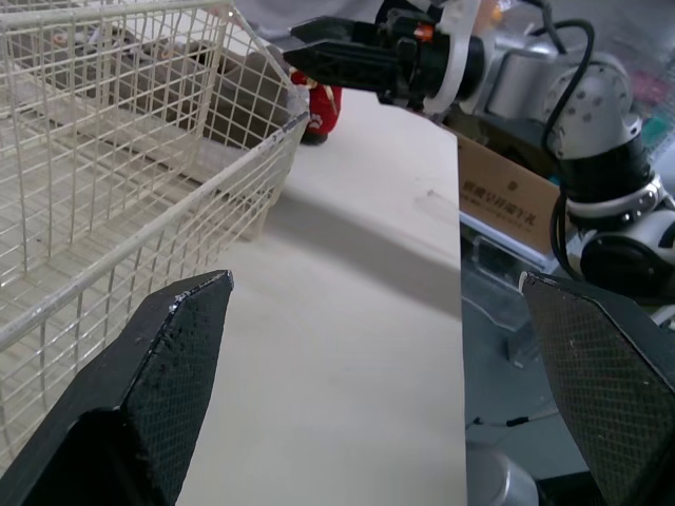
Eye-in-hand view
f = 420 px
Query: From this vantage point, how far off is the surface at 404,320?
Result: about 31.6 cm
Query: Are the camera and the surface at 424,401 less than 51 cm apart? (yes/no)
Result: yes
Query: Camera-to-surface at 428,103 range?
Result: about 29.7 cm
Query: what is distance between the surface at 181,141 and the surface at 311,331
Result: about 17.3 cm
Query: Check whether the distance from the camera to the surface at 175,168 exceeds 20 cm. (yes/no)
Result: yes
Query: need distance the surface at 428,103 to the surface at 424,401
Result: about 20.5 cm
